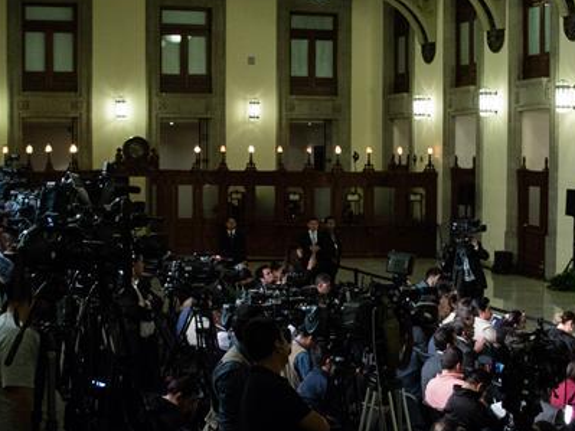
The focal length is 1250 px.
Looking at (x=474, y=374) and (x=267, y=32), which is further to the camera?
(x=267, y=32)

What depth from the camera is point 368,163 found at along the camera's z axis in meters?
27.8

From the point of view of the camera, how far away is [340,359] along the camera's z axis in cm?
826

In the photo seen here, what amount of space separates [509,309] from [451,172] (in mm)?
8822

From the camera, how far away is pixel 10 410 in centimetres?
544

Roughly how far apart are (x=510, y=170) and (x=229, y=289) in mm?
14832

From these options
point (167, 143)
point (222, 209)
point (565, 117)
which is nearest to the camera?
point (565, 117)

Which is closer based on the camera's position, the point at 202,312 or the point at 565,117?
the point at 202,312

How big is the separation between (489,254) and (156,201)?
289 inches

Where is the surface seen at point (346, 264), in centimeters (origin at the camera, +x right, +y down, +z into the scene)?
(126, 104, 2655)

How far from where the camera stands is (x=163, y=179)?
27144mm

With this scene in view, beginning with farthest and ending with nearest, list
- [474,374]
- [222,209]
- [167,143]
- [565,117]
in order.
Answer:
[167,143], [222,209], [565,117], [474,374]

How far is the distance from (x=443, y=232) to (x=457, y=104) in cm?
286

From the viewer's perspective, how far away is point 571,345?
366 inches

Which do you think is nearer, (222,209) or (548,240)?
(548,240)

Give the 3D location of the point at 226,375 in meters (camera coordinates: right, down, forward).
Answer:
(-0.28, 0.74, 5.80)

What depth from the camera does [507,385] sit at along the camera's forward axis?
5377 mm

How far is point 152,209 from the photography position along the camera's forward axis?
27.4 metres

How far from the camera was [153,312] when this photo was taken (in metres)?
6.83

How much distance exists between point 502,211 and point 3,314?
770 inches

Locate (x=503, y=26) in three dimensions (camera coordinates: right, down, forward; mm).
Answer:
(4224, -3697, 24321)

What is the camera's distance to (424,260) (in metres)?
27.0

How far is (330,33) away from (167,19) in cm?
388
